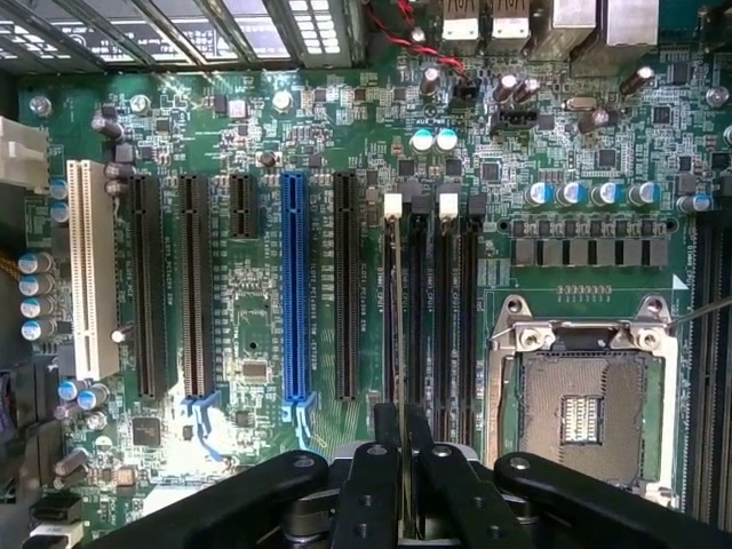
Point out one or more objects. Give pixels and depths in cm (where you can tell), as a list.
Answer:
- ram (400, 343)
- socket (583, 405): 18.3 cm

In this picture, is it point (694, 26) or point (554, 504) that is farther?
point (694, 26)

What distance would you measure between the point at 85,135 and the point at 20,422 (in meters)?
0.115

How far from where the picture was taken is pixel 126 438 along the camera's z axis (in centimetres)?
19.2

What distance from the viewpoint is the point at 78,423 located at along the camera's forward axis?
192 mm

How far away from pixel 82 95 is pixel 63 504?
0.563 feet

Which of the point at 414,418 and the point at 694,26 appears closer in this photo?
the point at 414,418

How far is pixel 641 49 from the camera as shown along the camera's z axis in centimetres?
15.0

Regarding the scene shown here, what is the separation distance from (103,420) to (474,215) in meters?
0.175

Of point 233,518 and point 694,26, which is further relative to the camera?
point 694,26

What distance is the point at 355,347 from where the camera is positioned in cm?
18.2

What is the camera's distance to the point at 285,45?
0.523ft

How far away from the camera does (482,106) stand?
17.8 cm

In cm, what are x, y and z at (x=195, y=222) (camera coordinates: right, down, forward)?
(-6.7, -2.3, 17.6)

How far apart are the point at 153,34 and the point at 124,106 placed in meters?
0.040

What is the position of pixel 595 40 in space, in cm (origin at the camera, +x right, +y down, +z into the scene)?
(7.9, -8.2, 15.3)

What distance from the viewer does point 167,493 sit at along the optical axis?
0.624 feet

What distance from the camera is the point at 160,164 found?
18.4 cm
